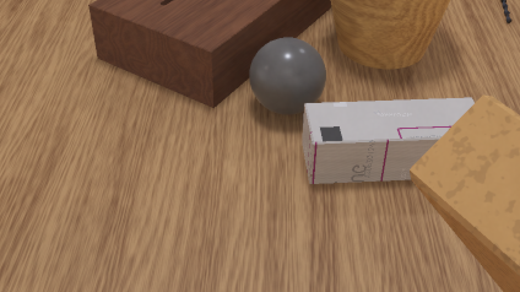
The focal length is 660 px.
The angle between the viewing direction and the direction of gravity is 49°.
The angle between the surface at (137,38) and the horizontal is 90°.
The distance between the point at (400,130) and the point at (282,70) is 6.9 centimeters.
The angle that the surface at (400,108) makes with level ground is 0°.
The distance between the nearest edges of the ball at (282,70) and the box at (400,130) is 1.2 centimeters.
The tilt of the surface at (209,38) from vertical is 90°.
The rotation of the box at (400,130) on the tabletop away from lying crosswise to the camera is 4°.
